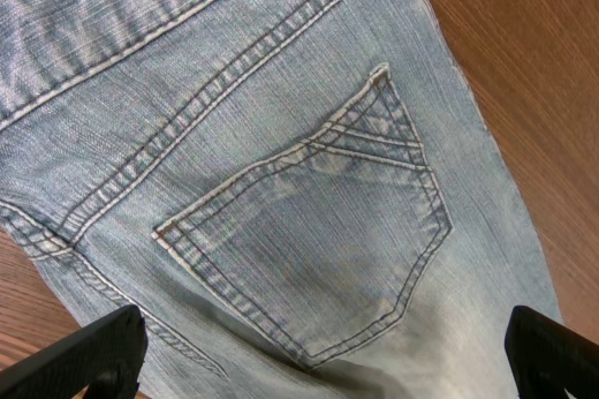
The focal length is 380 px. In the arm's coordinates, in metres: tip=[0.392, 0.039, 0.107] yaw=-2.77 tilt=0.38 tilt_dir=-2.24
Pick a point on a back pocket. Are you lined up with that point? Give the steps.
Back pocket: pixel (309, 241)
Going straight down, the gripper lands at: (256, 199)
Offset right in the image: about 0.030 m
Offset up in the image: about -0.029 m
Image right, in the arm's axes = (cos(yaw), sin(yaw)) = (cos(-2.77), sin(-2.77)) = (-0.932, -0.363)
Image up, in the arm's axes = (-sin(yaw), cos(yaw)) = (0.363, -0.932)
Move = offset right * image right + offset up * image up = 0.030 * (-0.932, -0.363) + (-0.029) * (0.363, -0.932) = (-0.038, 0.016) m
New position = tip + move = (0.392, 0.039) + (-0.038, 0.016) = (0.354, 0.055) m
Distance to move = sqrt((-0.038)^2 + 0.016^2) = 0.041 m
Lined up (within 0.02 m)? 0.041 >= 0.02, so no
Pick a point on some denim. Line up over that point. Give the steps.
Denim: pixel (237, 173)
Going straight down, the gripper lands at: (256, 199)
Offset right in the image: about -0.009 m
Offset up in the image: about 0.015 m
Image right, in the arm's axes = (cos(yaw), sin(yaw)) = (cos(-2.77), sin(-2.77)) = (-0.932, -0.363)
Image up, in the arm's axes = (-sin(yaw), cos(yaw)) = (0.363, -0.932)
Move = offset right * image right + offset up * image up = -0.009 * (-0.932, -0.363) + 0.015 * (0.363, -0.932) = (0.014, -0.011) m
New position = tip + move = (0.392, 0.039) + (0.014, -0.011) = (0.406, 0.028) m
Distance to move = sqrt(0.014^2 + (-0.011)^2) = 0.018 m
Lined up before the move (within 0.02 m)? 0.018 < 0.02, so yes
